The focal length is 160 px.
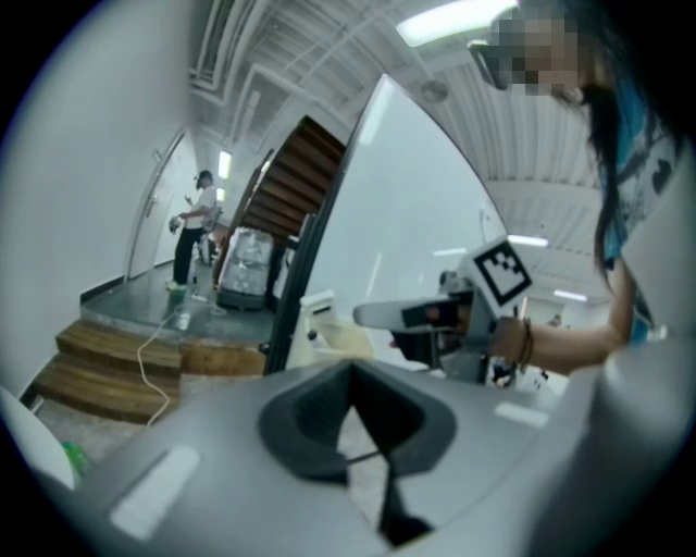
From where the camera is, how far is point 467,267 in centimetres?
13.6

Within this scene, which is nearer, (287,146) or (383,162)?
(383,162)

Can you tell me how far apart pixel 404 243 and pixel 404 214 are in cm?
7.3

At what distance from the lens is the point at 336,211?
31.3 centimetres

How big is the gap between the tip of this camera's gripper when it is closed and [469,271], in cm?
12.3

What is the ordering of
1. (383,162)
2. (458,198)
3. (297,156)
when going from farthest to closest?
(297,156)
(458,198)
(383,162)

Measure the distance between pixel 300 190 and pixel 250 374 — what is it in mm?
2533

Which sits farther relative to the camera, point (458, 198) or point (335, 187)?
point (458, 198)

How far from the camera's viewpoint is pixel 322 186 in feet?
7.902

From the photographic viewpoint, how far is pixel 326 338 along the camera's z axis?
27.1cm

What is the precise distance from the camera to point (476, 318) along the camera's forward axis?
126 millimetres

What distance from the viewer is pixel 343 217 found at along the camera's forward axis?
1.050ft

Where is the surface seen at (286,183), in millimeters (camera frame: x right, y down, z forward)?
(-935, -1411, 2164)

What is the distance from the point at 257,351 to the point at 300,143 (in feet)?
8.057

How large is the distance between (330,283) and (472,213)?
67.5 cm

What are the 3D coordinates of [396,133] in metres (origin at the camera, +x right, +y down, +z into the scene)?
(0.131, -0.403, 0.360)

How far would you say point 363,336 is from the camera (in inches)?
11.72

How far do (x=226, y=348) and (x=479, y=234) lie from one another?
179.9 cm

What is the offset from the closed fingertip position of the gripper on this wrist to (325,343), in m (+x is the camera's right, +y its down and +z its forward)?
(-0.041, 0.039, 0.111)

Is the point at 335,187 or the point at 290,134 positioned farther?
the point at 290,134

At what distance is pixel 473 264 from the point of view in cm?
13.3

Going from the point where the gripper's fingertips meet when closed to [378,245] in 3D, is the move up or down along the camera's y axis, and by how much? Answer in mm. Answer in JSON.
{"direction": "up", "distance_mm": 127}

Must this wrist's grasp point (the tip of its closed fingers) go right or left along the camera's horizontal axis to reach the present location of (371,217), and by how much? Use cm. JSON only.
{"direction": "right", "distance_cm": 4.1}

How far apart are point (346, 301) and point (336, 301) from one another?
2.2 cm

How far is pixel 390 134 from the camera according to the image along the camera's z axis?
352 millimetres

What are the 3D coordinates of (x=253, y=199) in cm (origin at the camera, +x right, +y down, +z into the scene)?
(-150.2, -123.3, 223.2)

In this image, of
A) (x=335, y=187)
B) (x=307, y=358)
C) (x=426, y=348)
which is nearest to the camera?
(x=426, y=348)
